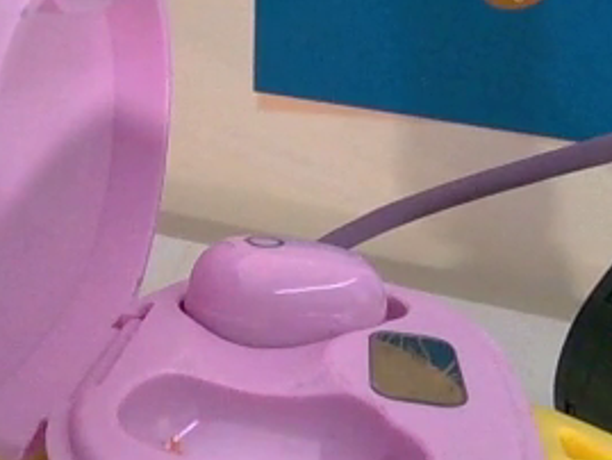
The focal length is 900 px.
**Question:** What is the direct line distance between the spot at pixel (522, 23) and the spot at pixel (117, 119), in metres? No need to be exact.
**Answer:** approx 0.67 m

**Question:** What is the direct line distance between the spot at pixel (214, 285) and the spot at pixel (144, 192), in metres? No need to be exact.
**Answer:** approx 0.02 m

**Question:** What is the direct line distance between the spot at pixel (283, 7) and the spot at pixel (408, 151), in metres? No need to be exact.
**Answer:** approx 0.17 m

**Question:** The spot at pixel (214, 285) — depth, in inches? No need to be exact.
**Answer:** Approximately 3 in.

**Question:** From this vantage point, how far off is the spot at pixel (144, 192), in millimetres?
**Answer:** Close to 100 mm.

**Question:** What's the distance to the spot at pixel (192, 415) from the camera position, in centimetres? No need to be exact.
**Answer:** That's 8 cm.

